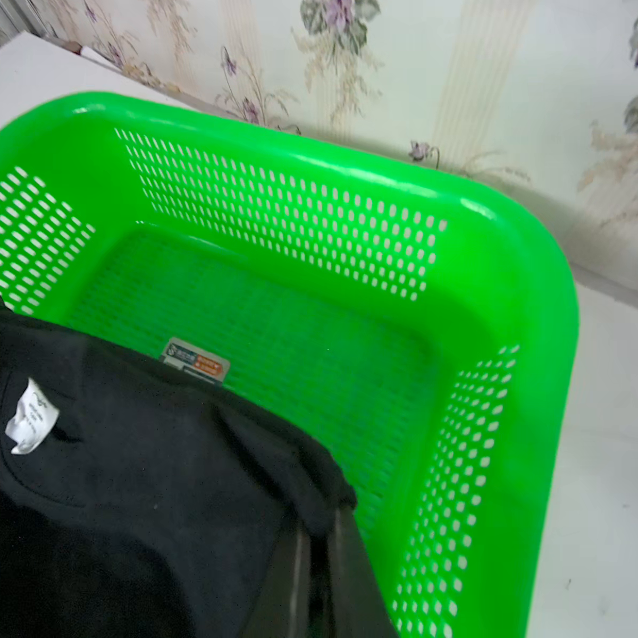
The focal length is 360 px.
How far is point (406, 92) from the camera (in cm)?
27.4
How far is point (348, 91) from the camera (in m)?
0.304
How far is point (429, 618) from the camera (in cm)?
14.8
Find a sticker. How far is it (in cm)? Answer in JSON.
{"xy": [192, 360], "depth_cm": 26.4}
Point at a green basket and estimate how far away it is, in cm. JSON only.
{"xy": [376, 286], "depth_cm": 25.3}
